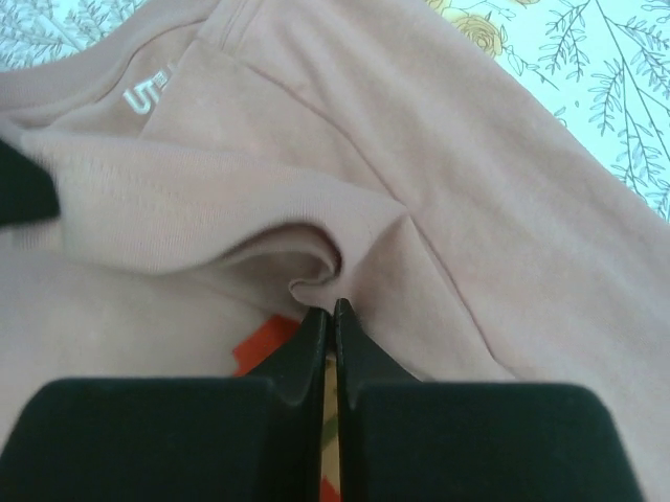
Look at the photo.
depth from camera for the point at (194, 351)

Approximately 15.6 cm.

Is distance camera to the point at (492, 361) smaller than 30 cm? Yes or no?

Yes.

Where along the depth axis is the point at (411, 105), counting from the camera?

Approximately 18.3 cm.

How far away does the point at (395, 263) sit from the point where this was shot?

Approximately 15.8 cm.

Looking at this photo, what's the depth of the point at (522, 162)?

Approximately 17.8 cm.

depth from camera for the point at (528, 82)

Approximately 18.7 cm.

